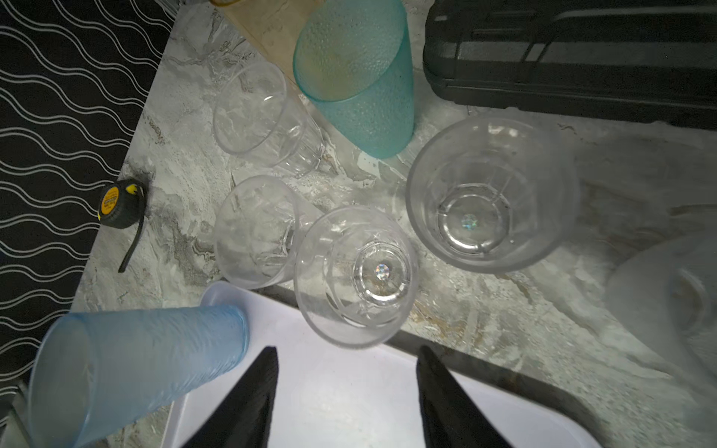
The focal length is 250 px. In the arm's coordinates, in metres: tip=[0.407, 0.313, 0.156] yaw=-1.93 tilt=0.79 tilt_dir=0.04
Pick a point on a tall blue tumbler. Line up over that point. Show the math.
Tall blue tumbler: at (359, 105)
Where the gripper would land: (406, 320)
Error right in the picture ≈ -0.008 m
Error up in the picture ≈ 0.134 m
Picture right, in the arm's axes = (cos(yaw), sin(yaw)) = (cos(-1.93), sin(-1.93)) = (-0.352, -0.936)
Picture up, in the arm's axes = (-sin(yaw), cos(yaw)) = (0.936, -0.352)
Move = error right × picture right + error up × picture up = -0.008 × (-0.352, -0.936) + 0.134 × (0.936, -0.352) = (0.128, -0.040) m
Target = tip + move = (0.407, 0.313) + (0.128, -0.040) = (0.535, 0.273) m
Distance to move = √(0.128² + (-0.040)²) = 0.134 m
Lined up to begin with (within 0.02 m)? 0.134 ≥ 0.02, so no
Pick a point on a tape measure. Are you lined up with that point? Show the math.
Tape measure: at (123, 204)
Where the gripper would land: (406, 320)
Error right in the picture ≈ -0.403 m
Error up in the picture ≈ 0.136 m
Picture right, in the arm's axes = (cos(yaw), sin(yaw)) = (cos(-1.93), sin(-1.93)) = (-0.352, -0.936)
Picture up, in the arm's axes = (-sin(yaw), cos(yaw)) = (0.936, -0.352)
Move = error right × picture right + error up × picture up = -0.403 × (-0.352, -0.936) + 0.136 × (0.936, -0.352) = (0.269, 0.329) m
Target = tip + move = (0.407, 0.313) + (0.269, 0.329) = (0.676, 0.642) m
Distance to move = √(0.269² + 0.329²) = 0.425 m
Lined up (within 0.02 m)? 0.425 ≥ 0.02, so no
